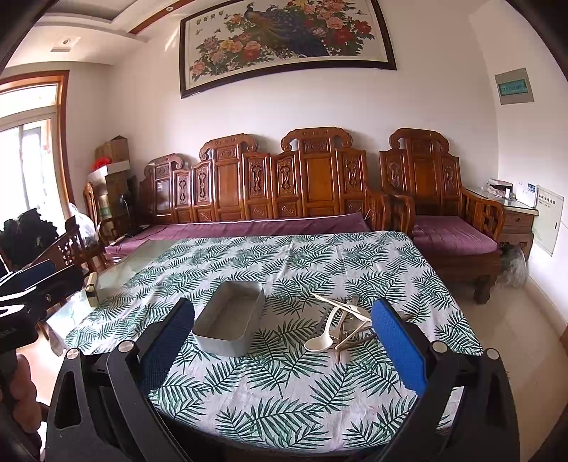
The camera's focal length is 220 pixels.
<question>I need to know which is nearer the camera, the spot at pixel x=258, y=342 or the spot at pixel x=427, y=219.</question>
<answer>The spot at pixel x=258, y=342 is closer.</answer>
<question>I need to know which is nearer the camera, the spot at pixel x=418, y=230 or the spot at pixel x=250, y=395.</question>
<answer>The spot at pixel x=250, y=395 is closer.</answer>
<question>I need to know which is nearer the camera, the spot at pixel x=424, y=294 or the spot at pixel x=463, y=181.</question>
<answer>The spot at pixel x=424, y=294 is closer.</answer>
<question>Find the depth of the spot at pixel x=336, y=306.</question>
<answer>The camera is 49.3 cm from the spot at pixel x=336, y=306.</answer>
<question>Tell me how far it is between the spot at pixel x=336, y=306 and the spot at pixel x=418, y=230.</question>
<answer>Around 88.5 cm, point to point.</answer>
